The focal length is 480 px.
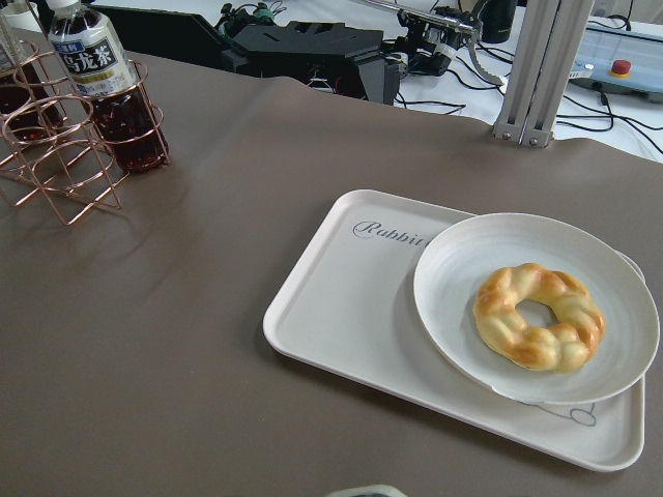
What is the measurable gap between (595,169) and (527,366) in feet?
1.00

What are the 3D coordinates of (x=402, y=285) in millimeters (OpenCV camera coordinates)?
(66, 36, 456)

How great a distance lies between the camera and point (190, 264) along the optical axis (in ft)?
1.61

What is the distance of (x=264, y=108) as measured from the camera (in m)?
0.69

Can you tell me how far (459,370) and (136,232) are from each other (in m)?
0.37

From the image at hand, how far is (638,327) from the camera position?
1.299 ft

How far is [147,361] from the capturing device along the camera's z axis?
0.41 m

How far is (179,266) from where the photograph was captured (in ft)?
1.60

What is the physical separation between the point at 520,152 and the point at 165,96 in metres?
0.51

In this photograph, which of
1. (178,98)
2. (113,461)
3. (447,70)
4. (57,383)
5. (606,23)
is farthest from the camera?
(606,23)

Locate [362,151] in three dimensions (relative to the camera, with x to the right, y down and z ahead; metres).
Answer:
(0.037, -0.121, 0.606)

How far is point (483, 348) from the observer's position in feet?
1.32

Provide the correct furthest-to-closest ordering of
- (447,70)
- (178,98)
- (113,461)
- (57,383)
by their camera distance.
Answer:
(447,70)
(178,98)
(57,383)
(113,461)

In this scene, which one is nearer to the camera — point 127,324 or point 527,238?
point 127,324

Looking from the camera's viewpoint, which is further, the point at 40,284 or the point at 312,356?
the point at 40,284

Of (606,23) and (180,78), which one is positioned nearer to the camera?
(180,78)

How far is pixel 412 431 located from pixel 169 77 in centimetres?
65.5

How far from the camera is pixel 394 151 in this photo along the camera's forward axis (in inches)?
23.72

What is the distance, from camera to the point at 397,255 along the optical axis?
1.584ft

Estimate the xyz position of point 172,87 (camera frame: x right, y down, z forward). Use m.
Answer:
(-0.248, -0.247, 0.740)

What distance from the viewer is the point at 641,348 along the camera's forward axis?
0.38 m

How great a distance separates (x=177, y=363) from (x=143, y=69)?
1.863ft

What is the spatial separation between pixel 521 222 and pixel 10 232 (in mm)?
551
